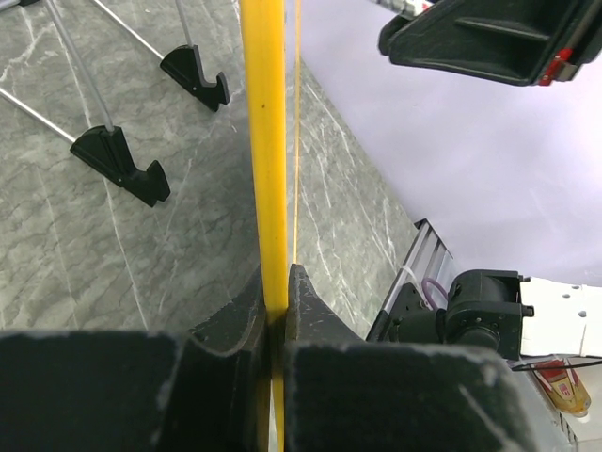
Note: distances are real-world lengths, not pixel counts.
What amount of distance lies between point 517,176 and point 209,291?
1.684ft

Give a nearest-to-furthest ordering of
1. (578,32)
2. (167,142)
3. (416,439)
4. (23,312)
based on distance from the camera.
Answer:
(416,439), (578,32), (23,312), (167,142)

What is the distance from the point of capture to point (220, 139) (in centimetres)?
38.7

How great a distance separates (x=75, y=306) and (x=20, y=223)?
62 mm

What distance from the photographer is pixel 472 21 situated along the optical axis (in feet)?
0.597

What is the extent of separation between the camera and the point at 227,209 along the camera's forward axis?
352 mm

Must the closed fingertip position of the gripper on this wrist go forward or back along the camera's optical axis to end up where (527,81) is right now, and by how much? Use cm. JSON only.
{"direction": "forward", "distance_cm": 4.7}

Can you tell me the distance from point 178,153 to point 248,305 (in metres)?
0.277

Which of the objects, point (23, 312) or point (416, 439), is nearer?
point (416, 439)

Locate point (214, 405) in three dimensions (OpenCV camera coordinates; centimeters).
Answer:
(-1.1, 2.3, 4.9)

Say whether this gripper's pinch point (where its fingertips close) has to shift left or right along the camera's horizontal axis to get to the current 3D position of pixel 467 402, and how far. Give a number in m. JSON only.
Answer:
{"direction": "right", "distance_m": 0.020}

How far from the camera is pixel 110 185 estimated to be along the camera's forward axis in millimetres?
280

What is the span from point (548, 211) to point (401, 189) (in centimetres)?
23.2

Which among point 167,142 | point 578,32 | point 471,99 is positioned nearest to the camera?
point 578,32

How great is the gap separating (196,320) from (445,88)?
502 millimetres

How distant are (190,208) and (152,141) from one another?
0.224 feet

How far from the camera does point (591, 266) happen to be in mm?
588

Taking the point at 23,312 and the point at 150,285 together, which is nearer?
the point at 23,312

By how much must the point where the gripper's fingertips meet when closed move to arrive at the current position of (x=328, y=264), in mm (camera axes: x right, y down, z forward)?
(40, 23, 277)

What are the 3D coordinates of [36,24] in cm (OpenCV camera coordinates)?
(-21.0, -16.3, 29.1)

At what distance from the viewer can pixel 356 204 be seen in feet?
1.729

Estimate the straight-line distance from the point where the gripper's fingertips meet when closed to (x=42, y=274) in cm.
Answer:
17.1

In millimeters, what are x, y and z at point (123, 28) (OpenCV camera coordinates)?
(-172, -195, 356)

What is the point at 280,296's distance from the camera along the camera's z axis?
9.9 cm

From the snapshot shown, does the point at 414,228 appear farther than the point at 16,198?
Yes

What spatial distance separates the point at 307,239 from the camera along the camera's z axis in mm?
417

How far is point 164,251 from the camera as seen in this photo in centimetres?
28.8
